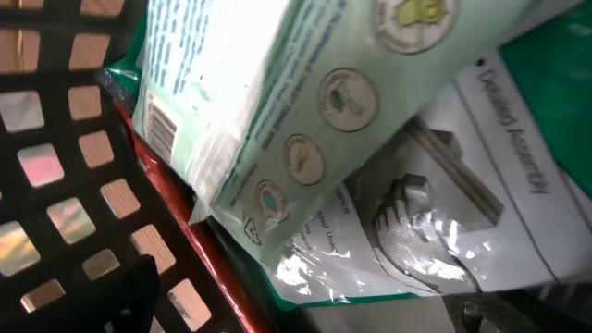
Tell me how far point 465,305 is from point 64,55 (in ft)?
0.535

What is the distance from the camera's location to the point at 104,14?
10.8 cm

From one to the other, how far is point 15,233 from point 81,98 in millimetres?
64

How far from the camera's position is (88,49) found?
118mm

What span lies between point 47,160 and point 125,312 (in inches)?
3.78

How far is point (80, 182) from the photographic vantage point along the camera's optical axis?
14.5 centimetres

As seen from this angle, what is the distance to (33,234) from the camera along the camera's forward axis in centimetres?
13.1

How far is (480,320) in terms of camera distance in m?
0.081

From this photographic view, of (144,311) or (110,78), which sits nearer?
(144,311)

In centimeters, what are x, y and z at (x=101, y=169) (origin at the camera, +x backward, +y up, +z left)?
(-15.2, -0.1, 10.0)

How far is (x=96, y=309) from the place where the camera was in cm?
6.9

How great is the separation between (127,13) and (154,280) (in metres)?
0.099

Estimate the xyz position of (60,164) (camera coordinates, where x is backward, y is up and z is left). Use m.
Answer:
(-0.139, 0.001, 0.111)

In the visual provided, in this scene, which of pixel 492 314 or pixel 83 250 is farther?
pixel 83 250

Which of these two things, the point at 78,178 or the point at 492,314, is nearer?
the point at 492,314

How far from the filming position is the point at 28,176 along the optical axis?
0.131 metres

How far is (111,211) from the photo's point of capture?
0.152 m

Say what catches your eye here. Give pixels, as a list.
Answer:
- white leaflet (489, 176)
